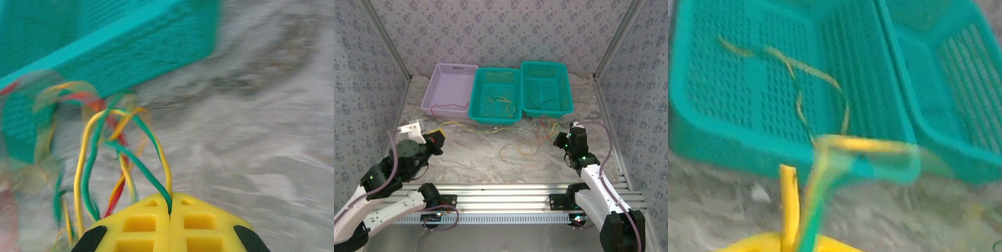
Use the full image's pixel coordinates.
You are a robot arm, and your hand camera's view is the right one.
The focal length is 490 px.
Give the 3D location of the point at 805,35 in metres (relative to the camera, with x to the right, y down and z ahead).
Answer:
(-0.043, -0.129, 0.683)

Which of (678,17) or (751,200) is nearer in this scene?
(678,17)

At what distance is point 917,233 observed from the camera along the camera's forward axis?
60.3 centimetres

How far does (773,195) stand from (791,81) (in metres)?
0.169

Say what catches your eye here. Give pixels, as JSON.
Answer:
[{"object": "green cable", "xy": [808, 238]}]

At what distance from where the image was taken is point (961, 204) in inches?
26.97

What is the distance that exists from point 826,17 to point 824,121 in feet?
0.569

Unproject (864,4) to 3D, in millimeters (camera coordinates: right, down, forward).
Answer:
(39, -163, 643)

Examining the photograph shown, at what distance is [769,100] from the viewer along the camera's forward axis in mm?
573

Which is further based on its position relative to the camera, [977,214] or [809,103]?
[977,214]

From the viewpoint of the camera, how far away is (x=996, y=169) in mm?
627

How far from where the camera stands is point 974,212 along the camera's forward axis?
69.1cm

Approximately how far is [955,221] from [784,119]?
0.265 metres

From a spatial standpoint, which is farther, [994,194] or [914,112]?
[994,194]

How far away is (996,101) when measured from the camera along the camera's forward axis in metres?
0.750

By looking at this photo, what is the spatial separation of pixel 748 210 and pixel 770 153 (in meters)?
0.079

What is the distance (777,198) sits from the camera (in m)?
0.508

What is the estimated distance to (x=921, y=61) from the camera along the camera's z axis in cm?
82.7
